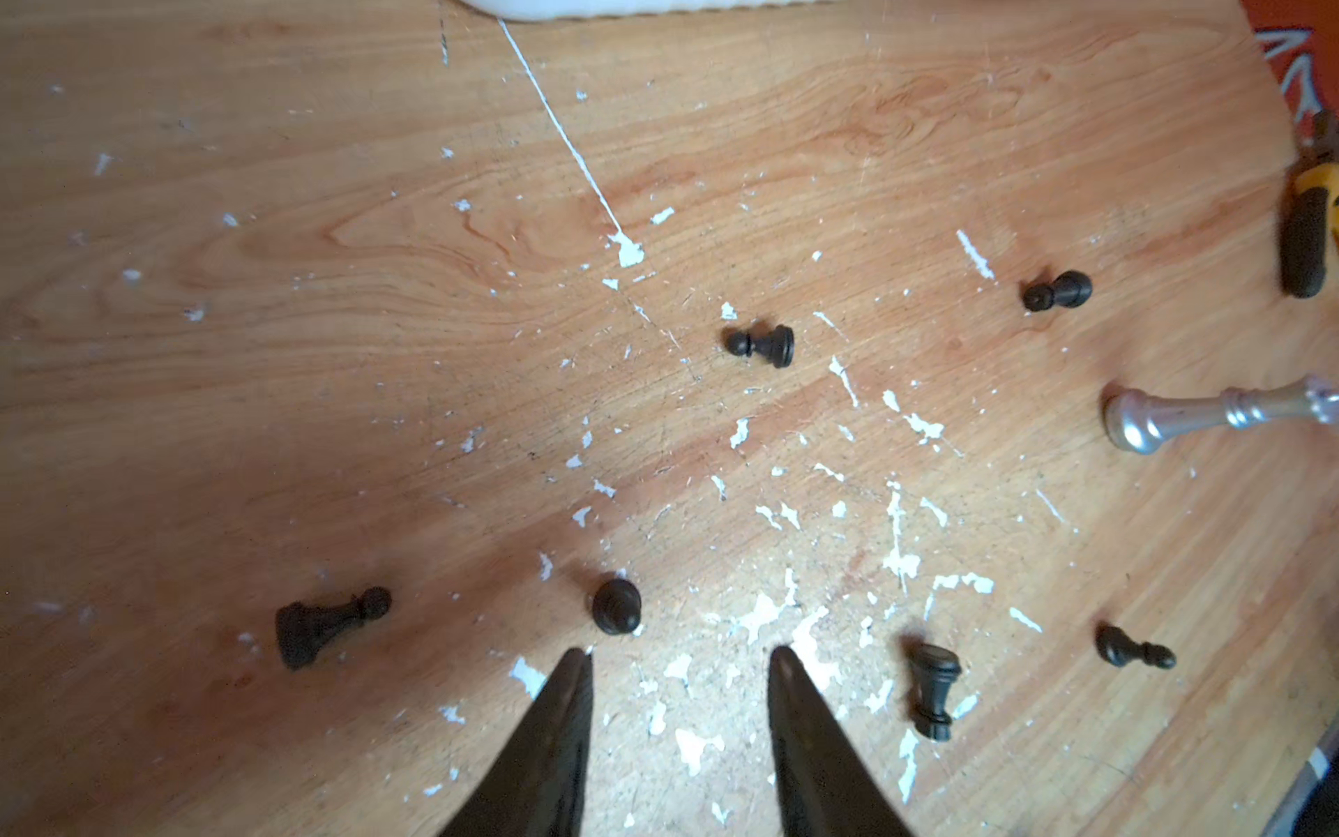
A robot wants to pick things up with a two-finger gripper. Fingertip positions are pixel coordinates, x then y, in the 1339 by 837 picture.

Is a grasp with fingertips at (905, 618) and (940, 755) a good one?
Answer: Yes

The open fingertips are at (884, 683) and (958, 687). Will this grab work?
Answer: Yes

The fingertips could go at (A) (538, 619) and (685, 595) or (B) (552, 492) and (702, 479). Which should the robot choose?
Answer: A

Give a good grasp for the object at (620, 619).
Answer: [[559, 604], [667, 603]]

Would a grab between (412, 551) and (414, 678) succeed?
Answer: No

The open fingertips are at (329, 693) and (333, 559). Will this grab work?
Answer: Yes

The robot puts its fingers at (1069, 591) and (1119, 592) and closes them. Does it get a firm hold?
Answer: No

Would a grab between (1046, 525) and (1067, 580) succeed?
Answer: No

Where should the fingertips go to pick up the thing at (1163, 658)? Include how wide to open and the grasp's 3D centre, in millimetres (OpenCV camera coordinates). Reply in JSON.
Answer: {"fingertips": [[1112, 674], [1126, 617]], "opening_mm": 26, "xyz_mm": [198, 101, 210]}

